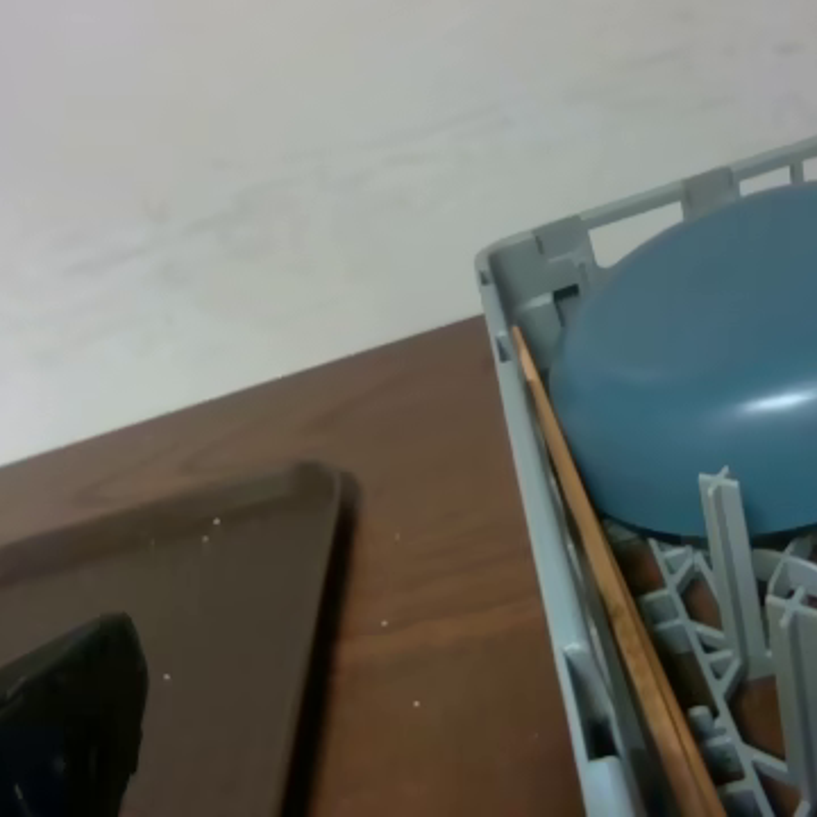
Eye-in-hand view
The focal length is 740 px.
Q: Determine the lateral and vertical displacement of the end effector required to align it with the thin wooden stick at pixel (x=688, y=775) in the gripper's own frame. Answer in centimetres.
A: right: 4.7 centimetres; down: 8.4 centimetres
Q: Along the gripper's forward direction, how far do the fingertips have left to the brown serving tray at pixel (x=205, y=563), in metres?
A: 0.280 metres
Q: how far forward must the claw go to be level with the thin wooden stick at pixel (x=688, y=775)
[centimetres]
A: 5.3 centimetres
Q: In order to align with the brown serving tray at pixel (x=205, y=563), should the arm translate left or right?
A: left
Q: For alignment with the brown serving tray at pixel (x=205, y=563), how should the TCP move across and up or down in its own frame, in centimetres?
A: left: 17.0 centimetres; down: 19.2 centimetres
